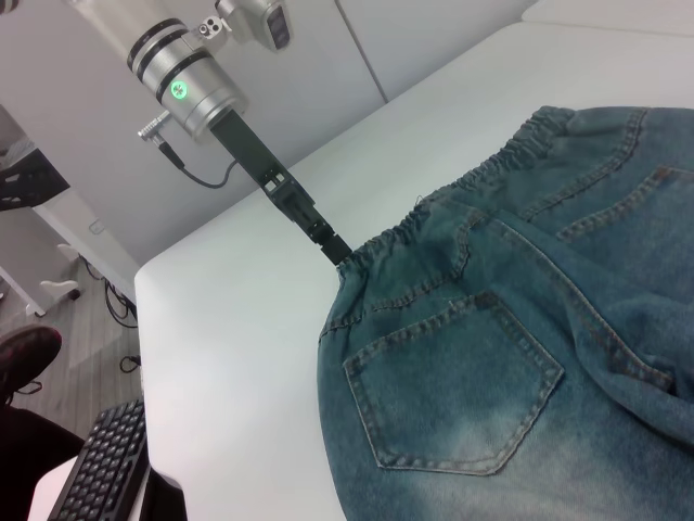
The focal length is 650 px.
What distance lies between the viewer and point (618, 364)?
1.137ft

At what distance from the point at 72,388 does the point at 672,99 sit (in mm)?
2244

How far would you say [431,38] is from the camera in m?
0.83

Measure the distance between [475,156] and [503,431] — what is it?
0.33m

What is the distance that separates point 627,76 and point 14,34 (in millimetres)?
605

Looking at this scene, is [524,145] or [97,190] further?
[97,190]

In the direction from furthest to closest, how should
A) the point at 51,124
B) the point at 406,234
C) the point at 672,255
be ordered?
the point at 51,124, the point at 406,234, the point at 672,255

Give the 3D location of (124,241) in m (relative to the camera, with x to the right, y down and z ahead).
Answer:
(-0.290, -0.026, 0.833)

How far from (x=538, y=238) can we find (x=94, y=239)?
4.495ft

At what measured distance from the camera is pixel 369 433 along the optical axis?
1.314 feet

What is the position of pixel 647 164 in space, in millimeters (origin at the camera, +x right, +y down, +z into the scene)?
(209, -70, 473)

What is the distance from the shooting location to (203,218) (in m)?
0.85

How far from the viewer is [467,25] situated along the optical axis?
84.1cm

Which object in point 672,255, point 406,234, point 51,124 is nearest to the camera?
point 672,255

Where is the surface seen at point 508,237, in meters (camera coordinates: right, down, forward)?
(0.111, -0.018, 0.476)

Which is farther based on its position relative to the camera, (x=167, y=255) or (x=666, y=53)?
(x=167, y=255)

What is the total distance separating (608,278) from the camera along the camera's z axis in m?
0.40

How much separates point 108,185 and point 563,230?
555mm

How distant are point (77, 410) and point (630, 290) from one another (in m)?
2.12

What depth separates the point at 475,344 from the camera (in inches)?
16.46

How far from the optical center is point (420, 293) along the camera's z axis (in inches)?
19.20

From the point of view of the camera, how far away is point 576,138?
1.791 feet
